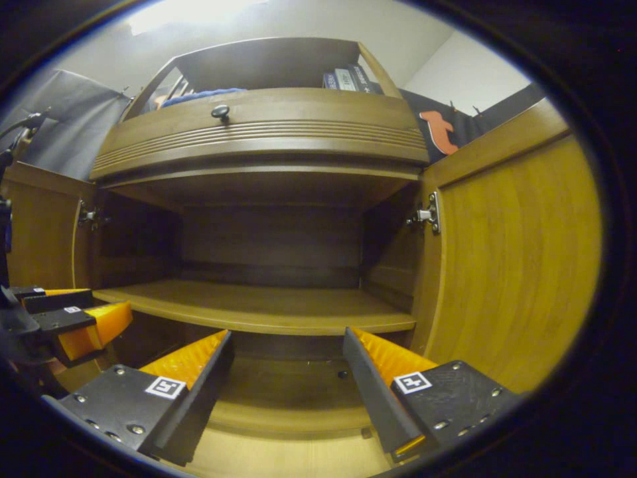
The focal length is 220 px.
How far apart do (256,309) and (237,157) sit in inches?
9.94

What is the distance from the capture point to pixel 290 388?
1.320 feet

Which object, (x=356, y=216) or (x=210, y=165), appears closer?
(x=210, y=165)

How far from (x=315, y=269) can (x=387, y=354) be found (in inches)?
18.75

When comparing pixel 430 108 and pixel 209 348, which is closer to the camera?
pixel 209 348

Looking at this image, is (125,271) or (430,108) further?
(430,108)

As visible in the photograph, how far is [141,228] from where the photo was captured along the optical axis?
14.16 inches

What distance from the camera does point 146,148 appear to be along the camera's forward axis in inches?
8.21

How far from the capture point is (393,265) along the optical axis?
0.367 metres

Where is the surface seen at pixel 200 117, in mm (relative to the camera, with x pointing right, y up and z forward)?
(-161, 202, 224)

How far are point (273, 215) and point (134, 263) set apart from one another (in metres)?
0.390

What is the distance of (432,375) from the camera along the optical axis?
0.069 m

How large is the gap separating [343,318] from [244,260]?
37.0 centimetres

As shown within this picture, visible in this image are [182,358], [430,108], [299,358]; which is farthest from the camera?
[430,108]

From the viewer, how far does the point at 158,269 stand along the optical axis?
0.428 metres

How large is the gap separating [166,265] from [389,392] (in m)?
0.600

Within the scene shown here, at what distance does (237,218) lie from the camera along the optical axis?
56.1 centimetres

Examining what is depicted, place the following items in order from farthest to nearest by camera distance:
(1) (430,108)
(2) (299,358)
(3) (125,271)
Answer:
(1) (430,108) > (2) (299,358) > (3) (125,271)

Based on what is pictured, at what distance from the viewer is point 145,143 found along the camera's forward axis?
0.687 ft

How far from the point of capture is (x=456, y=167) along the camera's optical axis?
0.607 feet

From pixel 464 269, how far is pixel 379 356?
14.1 centimetres

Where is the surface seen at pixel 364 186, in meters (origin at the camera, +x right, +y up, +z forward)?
(0.073, 0.091, 0.315)

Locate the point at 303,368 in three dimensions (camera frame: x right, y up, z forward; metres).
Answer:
(-0.028, -0.428, 0.513)
